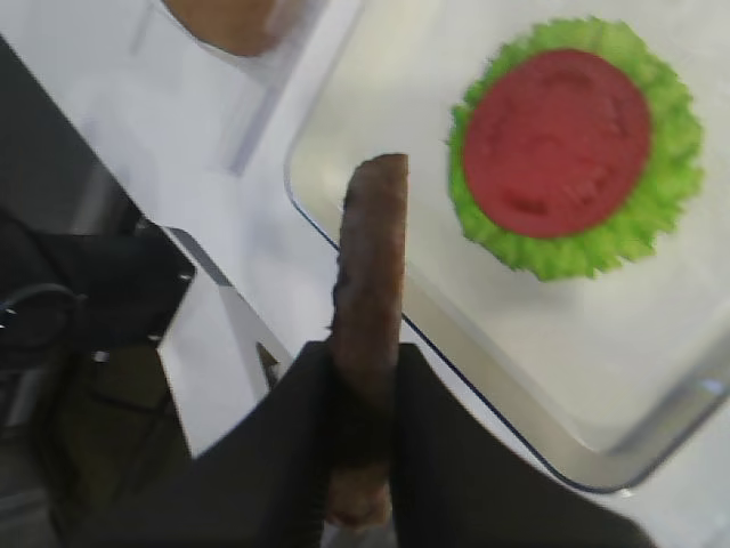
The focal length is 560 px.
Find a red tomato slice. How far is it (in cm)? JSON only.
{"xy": [559, 143], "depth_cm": 24.9}
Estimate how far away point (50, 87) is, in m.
0.57
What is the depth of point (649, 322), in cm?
25.6
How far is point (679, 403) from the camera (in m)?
0.25
